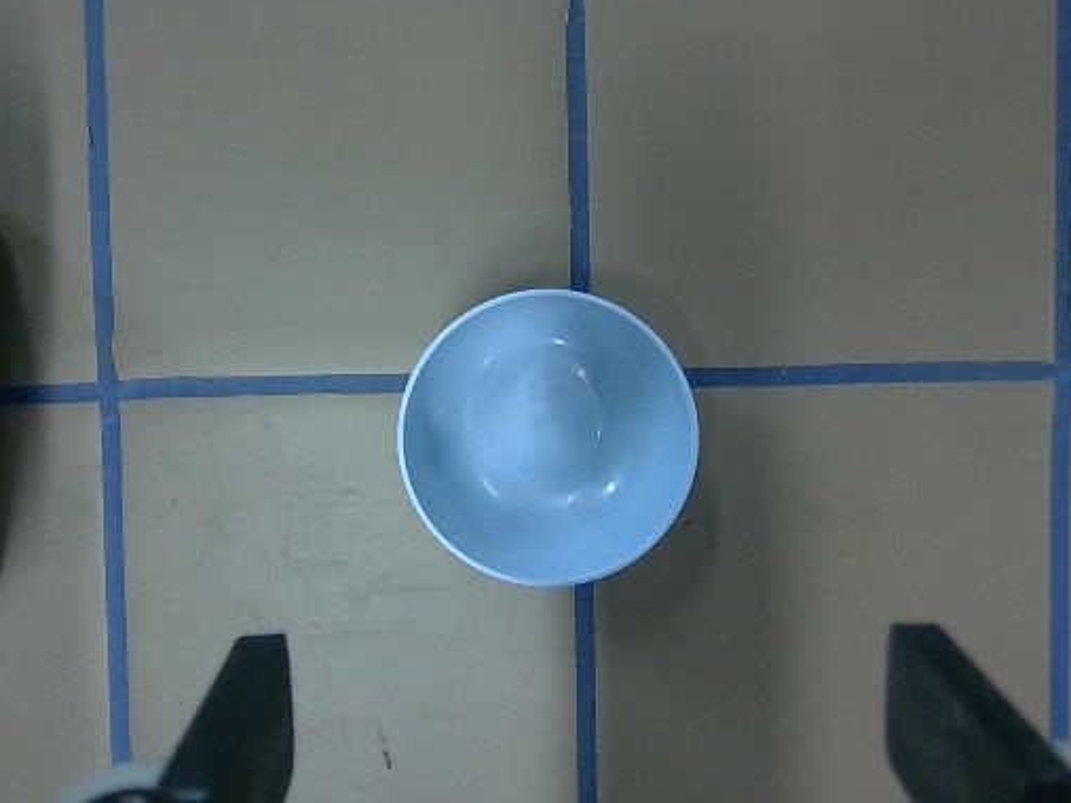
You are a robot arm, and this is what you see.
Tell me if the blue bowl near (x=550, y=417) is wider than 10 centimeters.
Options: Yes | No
Yes
